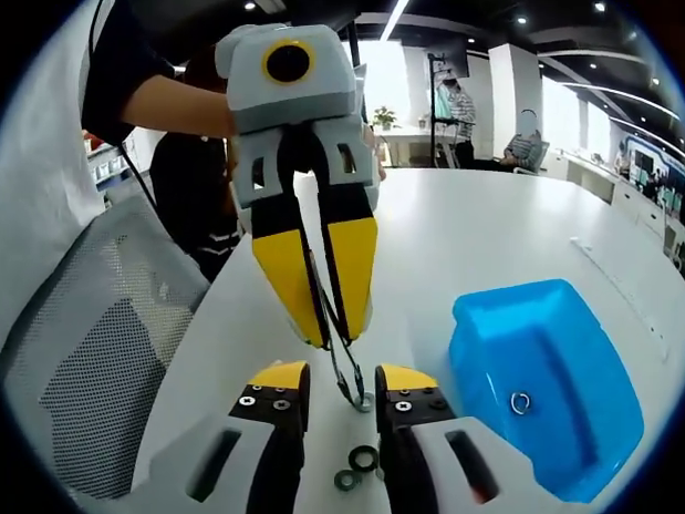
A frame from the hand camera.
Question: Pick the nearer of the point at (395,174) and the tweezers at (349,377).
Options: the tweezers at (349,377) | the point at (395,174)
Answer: the tweezers at (349,377)

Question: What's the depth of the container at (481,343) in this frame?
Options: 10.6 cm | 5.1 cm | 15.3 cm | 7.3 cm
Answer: 10.6 cm

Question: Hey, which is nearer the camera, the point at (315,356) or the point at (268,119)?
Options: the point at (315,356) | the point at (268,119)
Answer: the point at (268,119)

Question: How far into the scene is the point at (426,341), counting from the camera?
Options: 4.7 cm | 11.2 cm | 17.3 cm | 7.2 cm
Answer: 17.3 cm

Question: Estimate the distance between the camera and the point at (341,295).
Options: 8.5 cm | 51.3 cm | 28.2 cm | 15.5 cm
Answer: 8.5 cm

